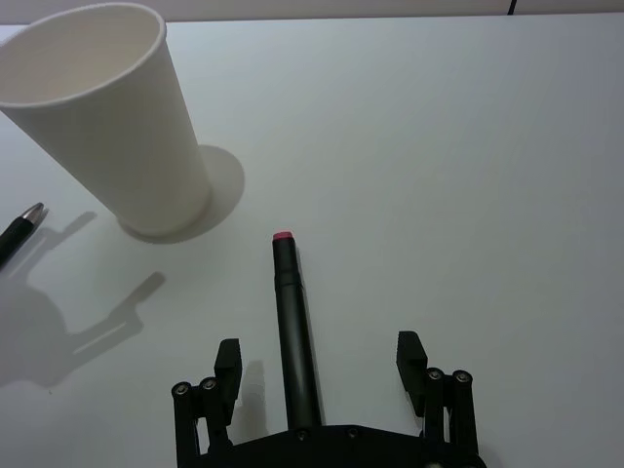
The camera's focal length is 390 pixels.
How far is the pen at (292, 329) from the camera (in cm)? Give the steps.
True size ~ 1.6 cm
Edge pixels: (279, 331), (310, 328)
Size in the image = sqrt((310 - 279)**2 + (331 - 328)**2) = 31 px
Depth = focal length * true size / size in the image = 390 * 1.6 / 31 = 20.1 cm
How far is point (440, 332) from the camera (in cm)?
21.2
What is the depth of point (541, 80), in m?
0.317
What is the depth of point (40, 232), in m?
0.272
